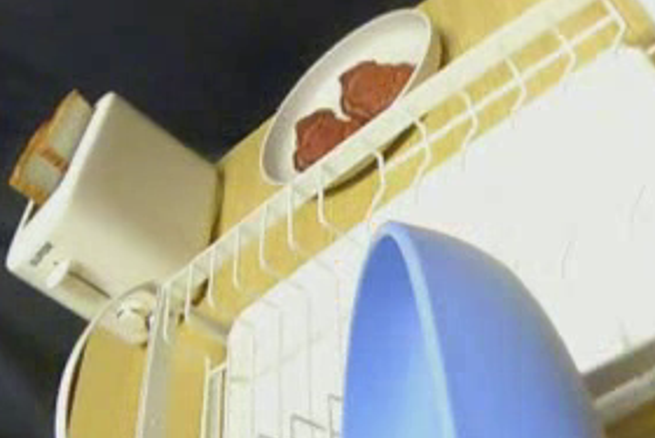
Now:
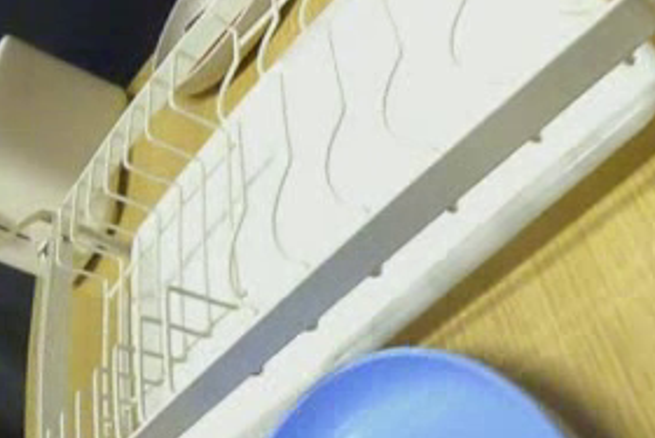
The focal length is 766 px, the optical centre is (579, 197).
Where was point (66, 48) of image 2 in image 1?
[158, 111]
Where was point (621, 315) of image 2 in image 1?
out of view
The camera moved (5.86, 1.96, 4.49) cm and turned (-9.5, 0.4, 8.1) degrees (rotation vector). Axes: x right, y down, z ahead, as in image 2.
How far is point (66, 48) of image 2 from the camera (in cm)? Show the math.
Match in image 1: (158, 111)
Lens distortion: too large to triangulate
Depth by eye ~ 71.9 cm
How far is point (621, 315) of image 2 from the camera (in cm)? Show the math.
Match in image 1: out of view, so can't triangulate
Depth by eye ~ 23.0 cm
